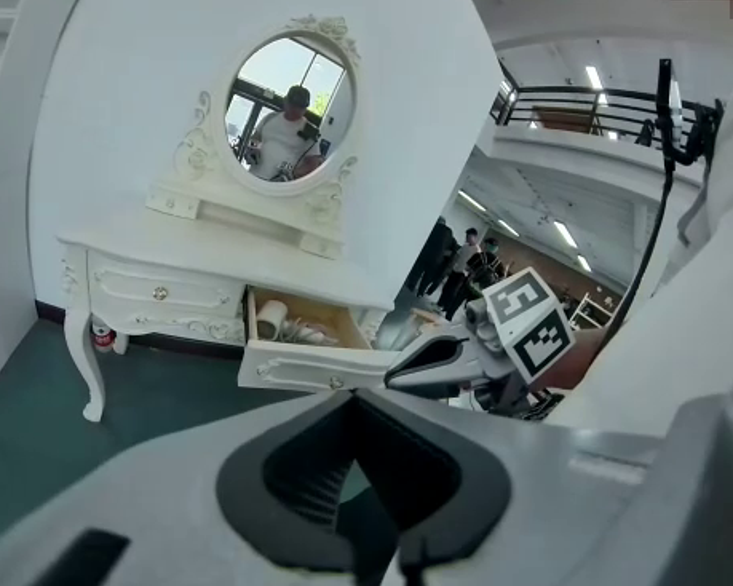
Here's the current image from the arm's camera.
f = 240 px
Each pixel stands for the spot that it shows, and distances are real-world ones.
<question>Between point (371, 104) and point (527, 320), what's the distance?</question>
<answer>101.5 cm.</answer>
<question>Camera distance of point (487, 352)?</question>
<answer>24.1 cm.</answer>
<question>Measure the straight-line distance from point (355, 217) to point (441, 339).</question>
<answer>89.9 cm.</answer>
